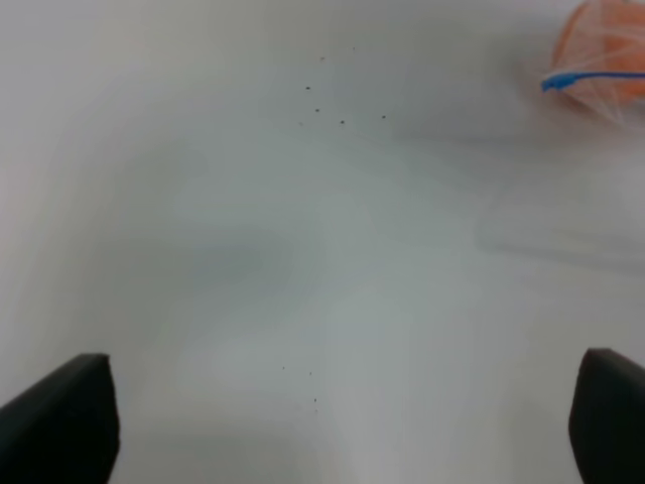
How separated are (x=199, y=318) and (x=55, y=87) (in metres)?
0.26

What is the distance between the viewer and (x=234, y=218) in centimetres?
43.1

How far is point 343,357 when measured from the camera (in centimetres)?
36.4

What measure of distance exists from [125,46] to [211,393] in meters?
0.33

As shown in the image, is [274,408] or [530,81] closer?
[274,408]

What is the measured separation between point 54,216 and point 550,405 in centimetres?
35.0

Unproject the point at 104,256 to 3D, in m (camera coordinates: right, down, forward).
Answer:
(-0.149, 0.013, 0.421)

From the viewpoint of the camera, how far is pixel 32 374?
0.37m

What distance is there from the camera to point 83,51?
21.08 inches

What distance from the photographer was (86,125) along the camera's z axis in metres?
0.49

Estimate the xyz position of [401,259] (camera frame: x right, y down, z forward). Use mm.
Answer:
(52, 14, 403)

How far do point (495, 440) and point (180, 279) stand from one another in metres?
0.22

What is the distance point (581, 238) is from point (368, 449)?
0.648 ft

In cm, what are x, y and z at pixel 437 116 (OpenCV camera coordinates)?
(8.9, -9.4, 47.5)

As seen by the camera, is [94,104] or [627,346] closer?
[627,346]

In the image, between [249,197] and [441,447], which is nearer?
[441,447]

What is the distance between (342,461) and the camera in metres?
0.33

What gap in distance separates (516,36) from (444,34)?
0.06 meters

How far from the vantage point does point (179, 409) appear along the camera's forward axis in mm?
353

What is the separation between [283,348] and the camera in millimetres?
371

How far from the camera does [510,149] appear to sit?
0.45m
